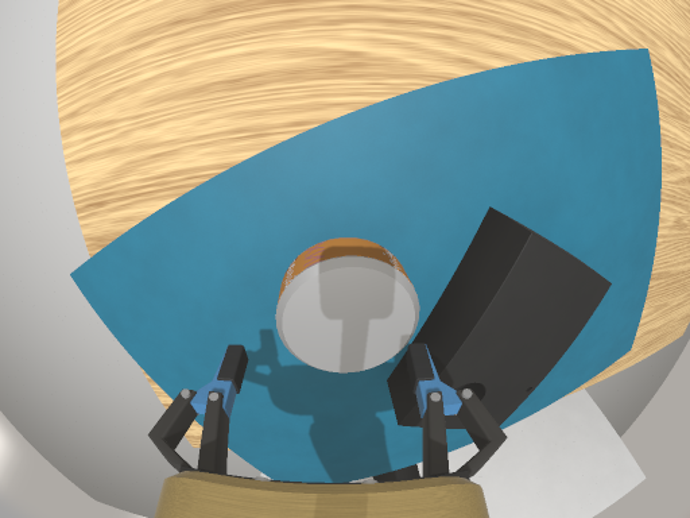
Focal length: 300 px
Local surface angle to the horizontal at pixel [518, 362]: 0°
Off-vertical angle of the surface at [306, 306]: 90°
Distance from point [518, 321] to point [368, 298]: 9.7 centimeters
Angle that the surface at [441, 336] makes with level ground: 90°
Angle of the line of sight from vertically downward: 26°
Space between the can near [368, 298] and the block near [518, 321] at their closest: 2.4 centimeters
